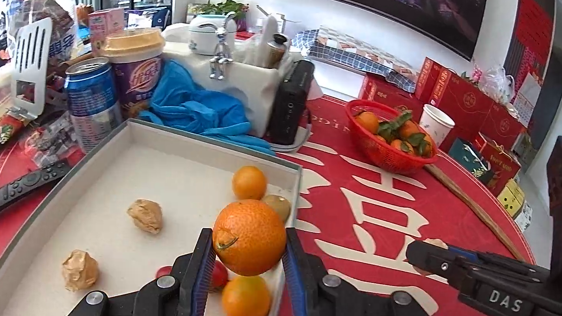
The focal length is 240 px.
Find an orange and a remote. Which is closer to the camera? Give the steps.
Orange: pixel (250, 233), depth: about 9.6 cm
Remote: pixel (53, 175), depth: about 20.9 cm
Comparison: 9.6 < 20.9
Answer: orange
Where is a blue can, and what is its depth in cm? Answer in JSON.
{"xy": [90, 86], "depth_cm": 20.1}
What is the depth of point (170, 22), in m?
1.554
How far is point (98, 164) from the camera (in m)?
0.224
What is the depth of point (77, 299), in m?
0.135
